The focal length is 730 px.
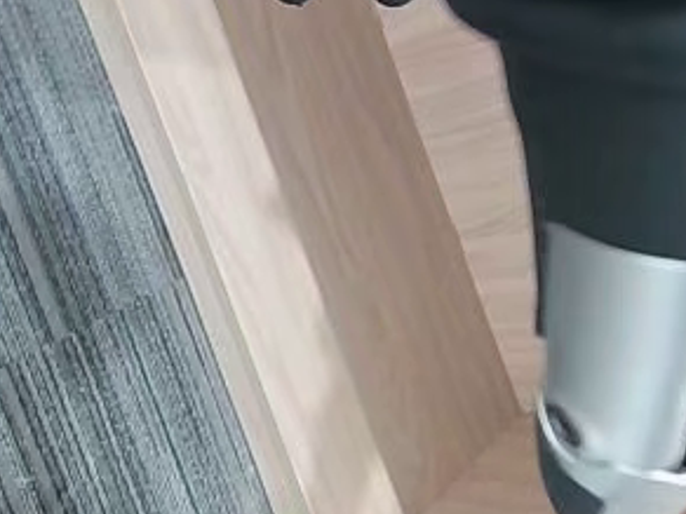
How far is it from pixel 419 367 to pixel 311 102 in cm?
30.1

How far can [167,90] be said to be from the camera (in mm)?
631

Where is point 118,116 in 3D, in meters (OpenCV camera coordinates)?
(-0.213, -0.135, 0.665)

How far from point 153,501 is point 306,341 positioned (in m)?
0.197

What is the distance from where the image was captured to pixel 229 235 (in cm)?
66.2

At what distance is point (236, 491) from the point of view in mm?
719

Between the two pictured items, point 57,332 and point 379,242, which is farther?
point 379,242

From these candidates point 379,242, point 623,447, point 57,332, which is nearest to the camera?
point 623,447

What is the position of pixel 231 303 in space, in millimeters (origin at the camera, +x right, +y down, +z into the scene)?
(-101, 41, 660)

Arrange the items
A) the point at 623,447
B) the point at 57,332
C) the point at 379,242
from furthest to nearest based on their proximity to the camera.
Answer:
the point at 379,242 → the point at 57,332 → the point at 623,447

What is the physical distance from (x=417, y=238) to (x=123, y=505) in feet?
1.319

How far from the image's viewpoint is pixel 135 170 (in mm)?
673

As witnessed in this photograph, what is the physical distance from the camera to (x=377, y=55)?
2.645 ft

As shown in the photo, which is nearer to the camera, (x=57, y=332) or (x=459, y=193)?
(x=57, y=332)

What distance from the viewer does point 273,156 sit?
0.701 metres

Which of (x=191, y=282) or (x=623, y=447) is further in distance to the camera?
(x=191, y=282)

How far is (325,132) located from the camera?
747mm

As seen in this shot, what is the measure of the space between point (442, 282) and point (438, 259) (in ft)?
0.086

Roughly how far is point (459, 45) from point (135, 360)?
45.0 centimetres

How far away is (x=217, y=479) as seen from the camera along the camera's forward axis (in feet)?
2.316

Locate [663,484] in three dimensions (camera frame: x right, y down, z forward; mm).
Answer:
(30, 21, 77)

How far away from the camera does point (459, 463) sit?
82.7 centimetres

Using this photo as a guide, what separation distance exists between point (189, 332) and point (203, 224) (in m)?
0.117
